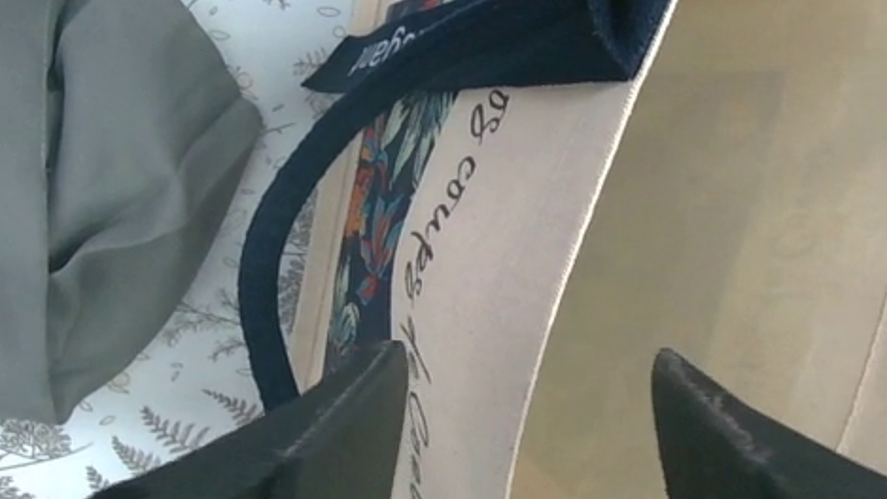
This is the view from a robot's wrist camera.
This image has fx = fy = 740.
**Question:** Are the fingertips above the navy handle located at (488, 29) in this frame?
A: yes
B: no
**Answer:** B

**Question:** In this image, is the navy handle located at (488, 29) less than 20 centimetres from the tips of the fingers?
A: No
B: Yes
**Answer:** B

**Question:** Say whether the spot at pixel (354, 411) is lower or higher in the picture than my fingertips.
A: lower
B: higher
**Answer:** A

